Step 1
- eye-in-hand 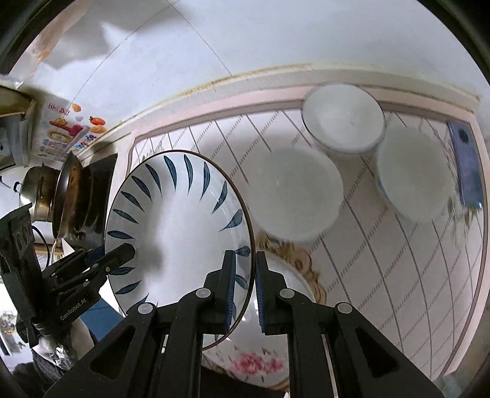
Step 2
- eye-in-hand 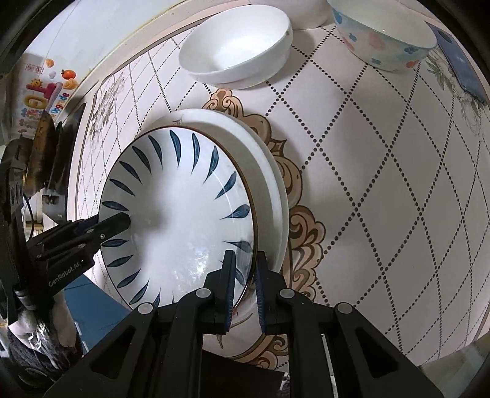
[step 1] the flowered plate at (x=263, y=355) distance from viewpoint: 215 millimetres
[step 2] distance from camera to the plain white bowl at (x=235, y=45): 175 millimetres
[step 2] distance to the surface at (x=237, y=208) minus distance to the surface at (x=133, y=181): -37 millimetres
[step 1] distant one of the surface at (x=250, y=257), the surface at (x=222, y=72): the surface at (x=222, y=72)
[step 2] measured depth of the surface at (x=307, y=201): 148 millimetres
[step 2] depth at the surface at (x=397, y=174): 119 millimetres
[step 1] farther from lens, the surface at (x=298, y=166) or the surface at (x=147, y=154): the surface at (x=147, y=154)
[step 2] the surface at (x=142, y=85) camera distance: 237 millimetres
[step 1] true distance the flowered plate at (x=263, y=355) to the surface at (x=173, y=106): 508 millimetres
